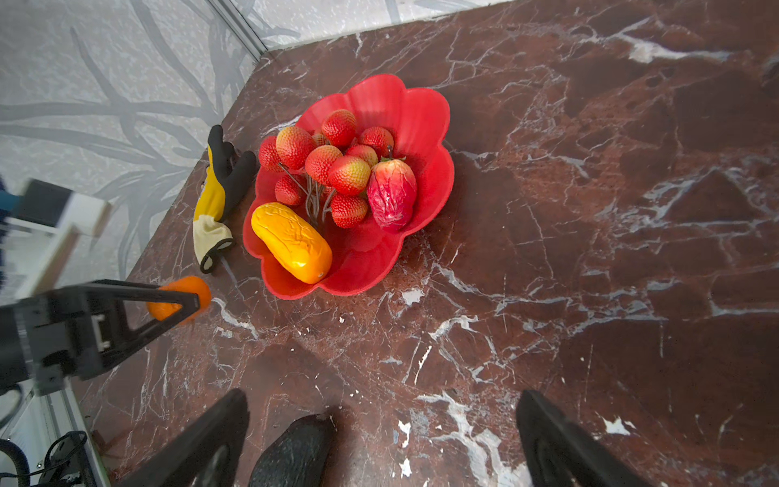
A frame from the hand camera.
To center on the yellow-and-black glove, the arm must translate left.
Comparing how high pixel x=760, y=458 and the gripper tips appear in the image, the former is lower.
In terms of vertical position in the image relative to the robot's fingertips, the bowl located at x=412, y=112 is further up.
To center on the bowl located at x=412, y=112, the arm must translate right.
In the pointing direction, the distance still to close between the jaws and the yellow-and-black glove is 36.0 centimeters.
